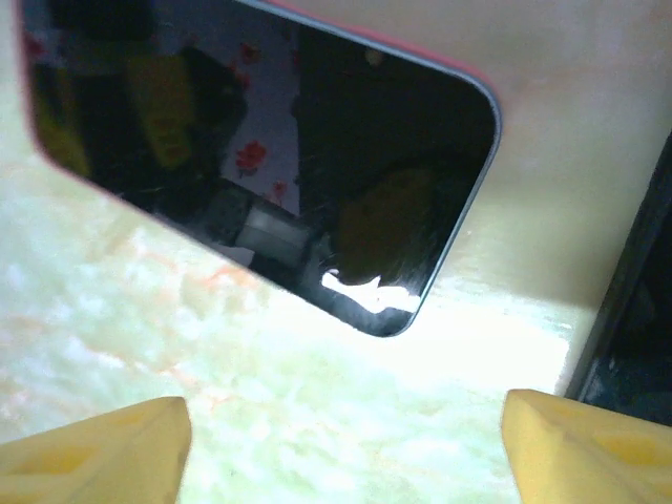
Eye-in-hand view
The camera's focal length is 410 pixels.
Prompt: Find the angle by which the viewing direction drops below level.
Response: About 59°.

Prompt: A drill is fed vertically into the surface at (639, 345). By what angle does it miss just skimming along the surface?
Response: About 88°.

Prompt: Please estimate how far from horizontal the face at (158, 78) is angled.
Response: About 3°.

